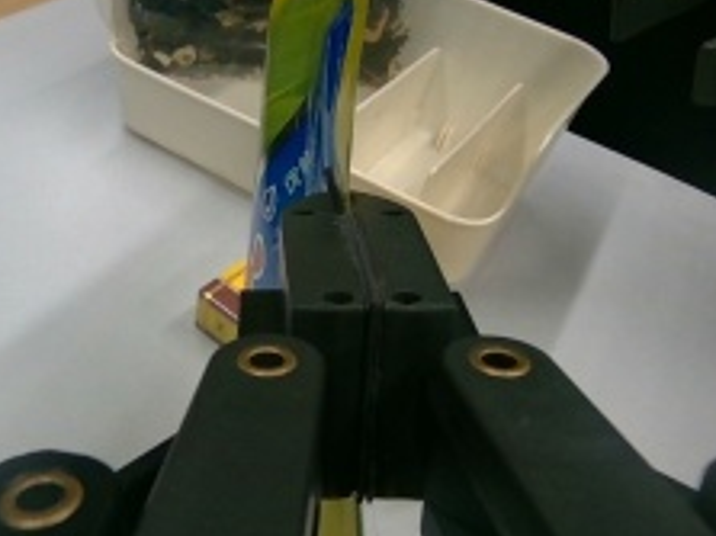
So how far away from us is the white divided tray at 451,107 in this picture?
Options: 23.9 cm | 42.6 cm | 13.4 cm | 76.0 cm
42.6 cm
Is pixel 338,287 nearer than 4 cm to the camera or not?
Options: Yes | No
No
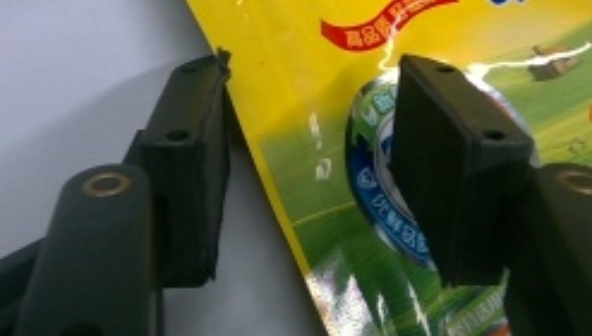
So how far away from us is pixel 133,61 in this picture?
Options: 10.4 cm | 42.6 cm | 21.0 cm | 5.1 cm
10.4 cm
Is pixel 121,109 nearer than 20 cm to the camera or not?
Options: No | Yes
Yes
